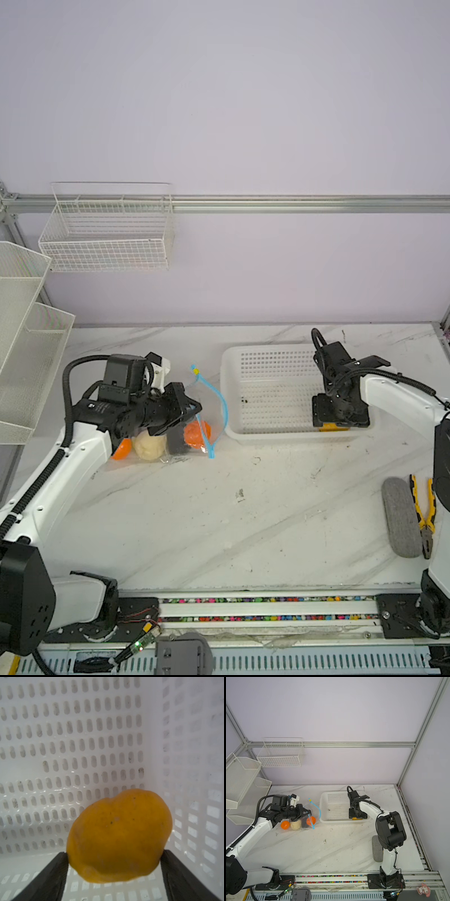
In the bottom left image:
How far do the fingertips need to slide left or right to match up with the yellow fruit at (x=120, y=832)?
0.6 cm right

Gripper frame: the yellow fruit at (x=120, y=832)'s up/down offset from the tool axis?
2.5 cm up

